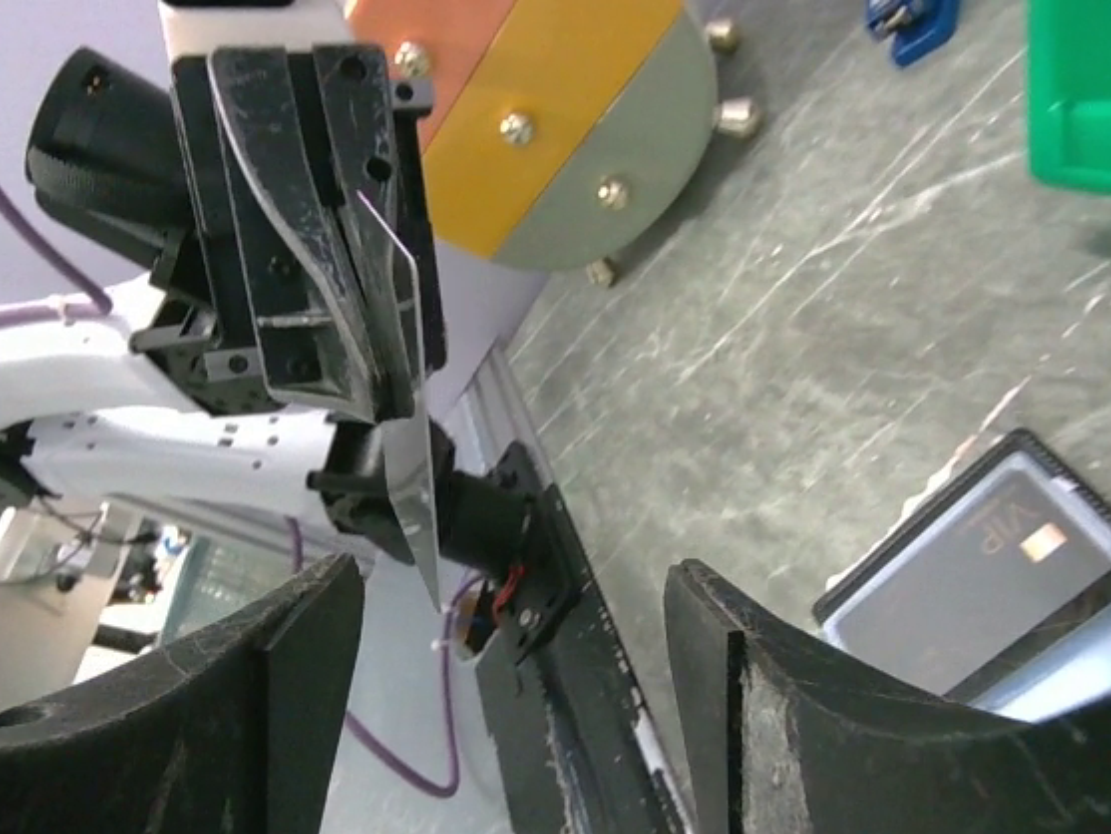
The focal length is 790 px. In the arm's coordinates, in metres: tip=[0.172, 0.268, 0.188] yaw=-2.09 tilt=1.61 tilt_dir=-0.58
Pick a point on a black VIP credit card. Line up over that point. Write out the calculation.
Black VIP credit card: at (970, 603)
Going straight down, the gripper lands at: (1055, 776)
Error right in the picture ≈ 0.000 m
Error up in the picture ≈ 0.056 m
Picture right, in the arm's axes = (cos(yaw), sin(yaw)) = (cos(-2.09), sin(-2.09)) = (-0.496, -0.868)
Picture up, in the arm's axes = (-sin(yaw), cos(yaw)) = (0.868, -0.496)
Move = error right × picture right + error up × picture up = 0.000 × (-0.496, -0.868) + 0.056 × (0.868, -0.496) = (0.049, -0.028) m
Target = tip + move = (0.172, 0.268) + (0.049, -0.028) = (0.221, 0.240) m
Distance to move = √(0.049² + (-0.028)²) = 0.056 m
Lined up to begin with (within 0.02 m)? 0.056 ≥ 0.02, so no
